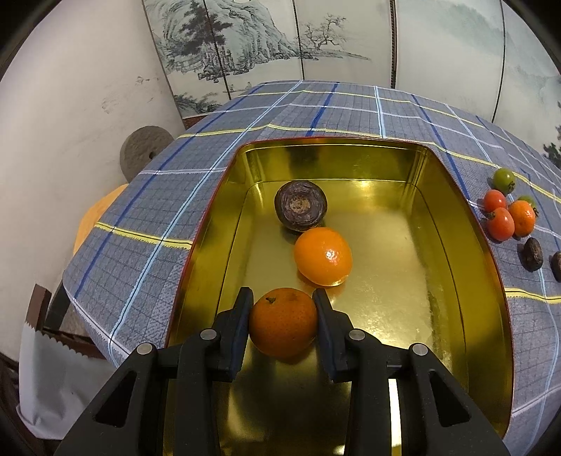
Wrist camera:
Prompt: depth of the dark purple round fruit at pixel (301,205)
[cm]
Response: Depth: 15.6 cm.

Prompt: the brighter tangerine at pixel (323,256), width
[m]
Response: It measures about 0.036 m.

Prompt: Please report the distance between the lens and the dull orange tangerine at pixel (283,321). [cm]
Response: That's 9.3 cm.

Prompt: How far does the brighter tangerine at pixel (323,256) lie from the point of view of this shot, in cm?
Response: The depth is 12.2 cm.

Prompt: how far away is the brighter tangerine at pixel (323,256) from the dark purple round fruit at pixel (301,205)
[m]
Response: 0.049 m or so.

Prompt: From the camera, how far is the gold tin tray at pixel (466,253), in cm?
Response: That's 10.7 cm.

